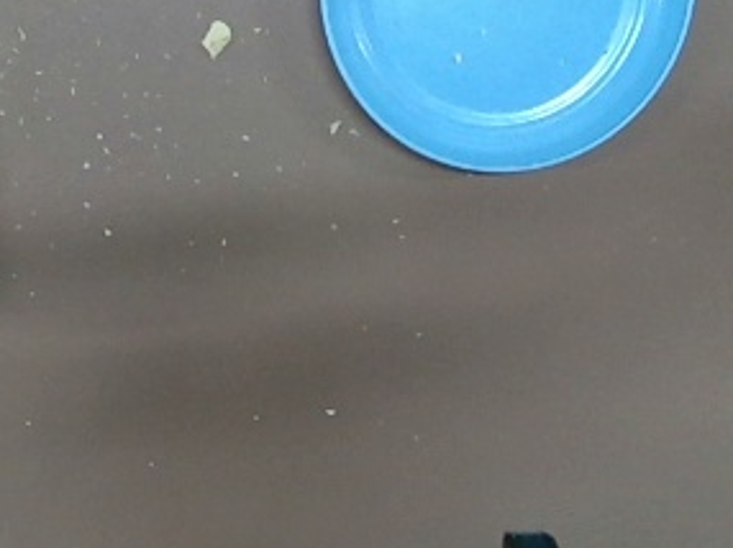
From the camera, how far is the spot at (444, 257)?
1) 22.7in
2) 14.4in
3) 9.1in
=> 1
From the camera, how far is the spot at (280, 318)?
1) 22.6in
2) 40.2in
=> 1
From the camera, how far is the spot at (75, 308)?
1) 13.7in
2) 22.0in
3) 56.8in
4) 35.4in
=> 2
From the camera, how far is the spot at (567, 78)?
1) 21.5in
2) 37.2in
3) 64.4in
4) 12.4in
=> 1
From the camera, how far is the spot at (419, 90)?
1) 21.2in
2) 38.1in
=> 1
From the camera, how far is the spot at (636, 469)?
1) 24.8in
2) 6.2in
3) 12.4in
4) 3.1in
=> 1
